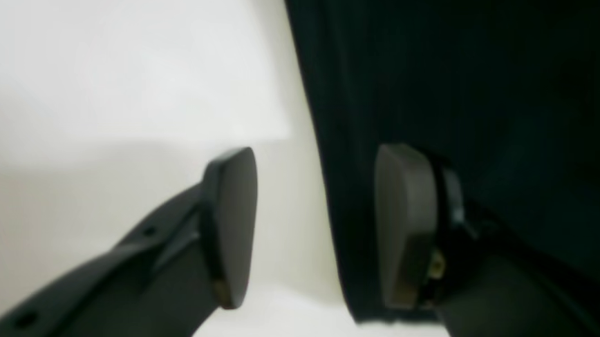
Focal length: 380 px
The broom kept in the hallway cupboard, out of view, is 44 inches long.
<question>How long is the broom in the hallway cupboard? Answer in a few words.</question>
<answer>44 inches</answer>
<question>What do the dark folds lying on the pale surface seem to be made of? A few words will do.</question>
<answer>some kind of fabric</answer>
<question>In terms of distance to the camera, which is greater: point [119, 118] or point [567, 199]?</question>
<answer>point [119, 118]</answer>
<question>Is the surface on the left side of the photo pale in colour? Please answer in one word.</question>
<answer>Yes</answer>
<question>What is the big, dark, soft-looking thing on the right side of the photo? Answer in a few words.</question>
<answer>a piece of dark cloth</answer>
